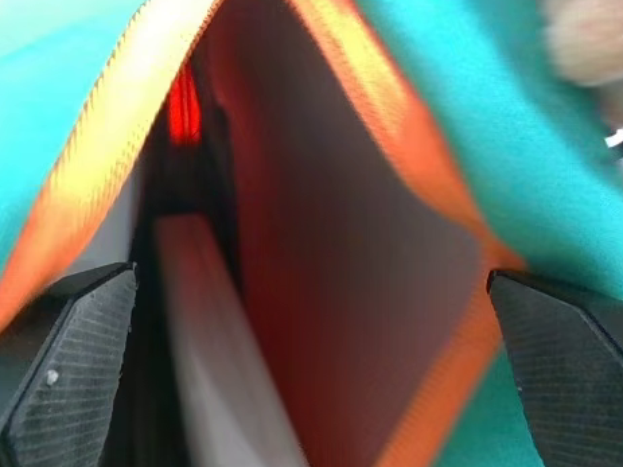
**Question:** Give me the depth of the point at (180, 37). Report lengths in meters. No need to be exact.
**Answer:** 0.10 m.

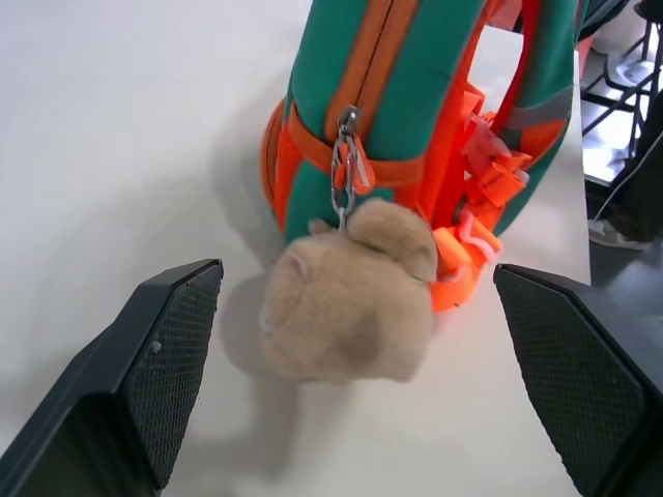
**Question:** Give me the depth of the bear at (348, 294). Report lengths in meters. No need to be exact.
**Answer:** 0.14 m.

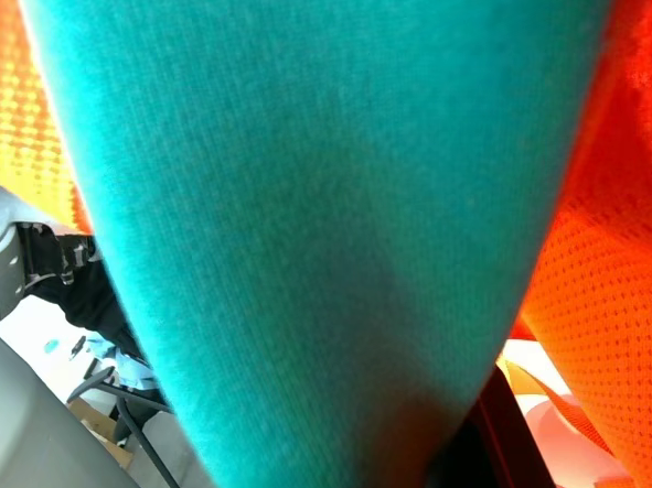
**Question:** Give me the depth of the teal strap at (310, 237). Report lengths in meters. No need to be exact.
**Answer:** 0.05 m.

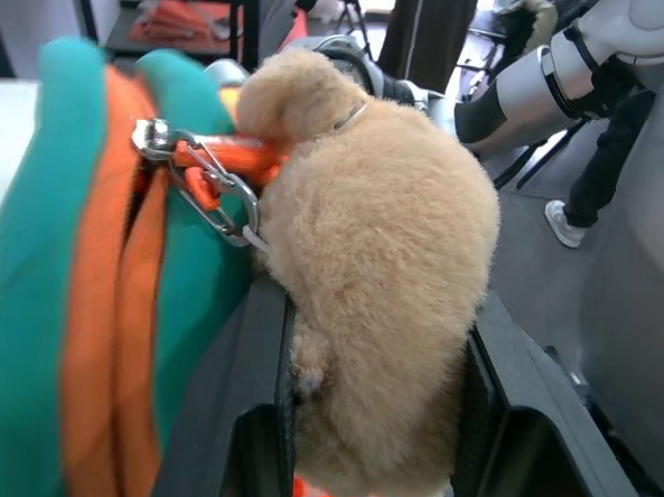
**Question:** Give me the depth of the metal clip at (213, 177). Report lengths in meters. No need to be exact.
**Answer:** 0.09 m.

